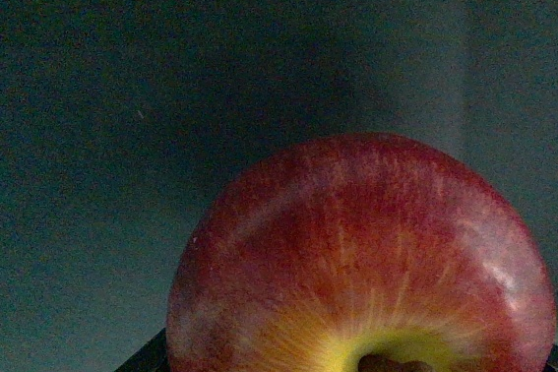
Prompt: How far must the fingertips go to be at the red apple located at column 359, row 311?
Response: Roughly 38 mm

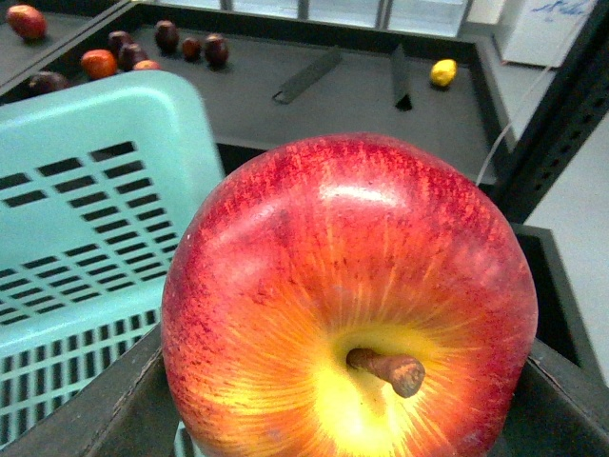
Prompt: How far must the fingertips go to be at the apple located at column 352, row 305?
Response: Roughly 38 mm

